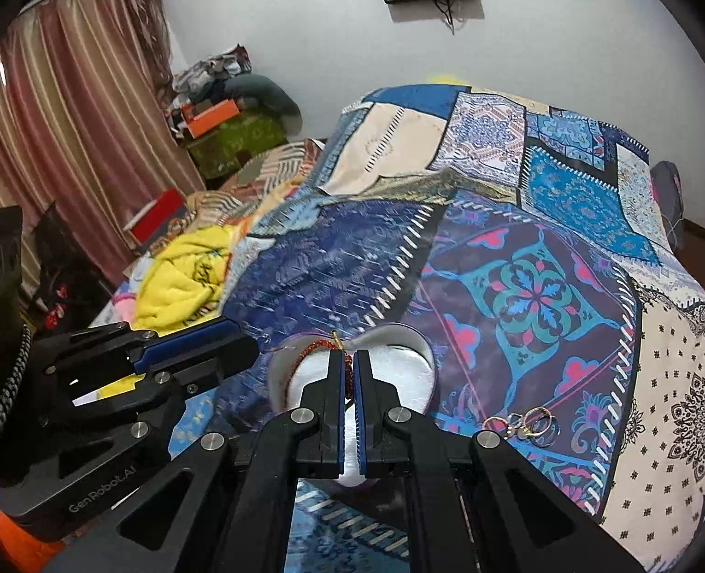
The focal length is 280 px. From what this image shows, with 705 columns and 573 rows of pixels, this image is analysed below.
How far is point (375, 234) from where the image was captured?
0.252 metres

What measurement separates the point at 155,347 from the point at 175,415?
0.041 m

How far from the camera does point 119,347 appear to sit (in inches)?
4.01

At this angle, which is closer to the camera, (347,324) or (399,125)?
(347,324)

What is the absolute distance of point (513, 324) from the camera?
0.177 metres

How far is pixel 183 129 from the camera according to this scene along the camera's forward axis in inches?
49.67

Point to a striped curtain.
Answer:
(67,114)

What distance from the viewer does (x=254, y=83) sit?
1.190 m

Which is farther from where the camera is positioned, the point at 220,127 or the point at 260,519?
the point at 220,127

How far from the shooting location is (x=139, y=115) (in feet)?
3.750

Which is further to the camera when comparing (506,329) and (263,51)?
(263,51)

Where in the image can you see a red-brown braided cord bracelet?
(313, 347)

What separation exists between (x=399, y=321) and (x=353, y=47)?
1472 mm

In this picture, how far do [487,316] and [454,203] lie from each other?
12.8 centimetres

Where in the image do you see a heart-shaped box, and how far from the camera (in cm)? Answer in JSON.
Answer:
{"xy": [398, 372], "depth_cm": 16.2}

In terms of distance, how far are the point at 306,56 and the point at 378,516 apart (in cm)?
173.7

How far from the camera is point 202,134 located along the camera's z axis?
4.030 ft

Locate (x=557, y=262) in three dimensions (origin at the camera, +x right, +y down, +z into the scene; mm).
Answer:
(170, -21, 191)

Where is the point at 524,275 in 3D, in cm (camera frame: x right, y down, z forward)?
(13.2, -0.9, 19.0)

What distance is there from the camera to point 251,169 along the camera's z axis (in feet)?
3.384
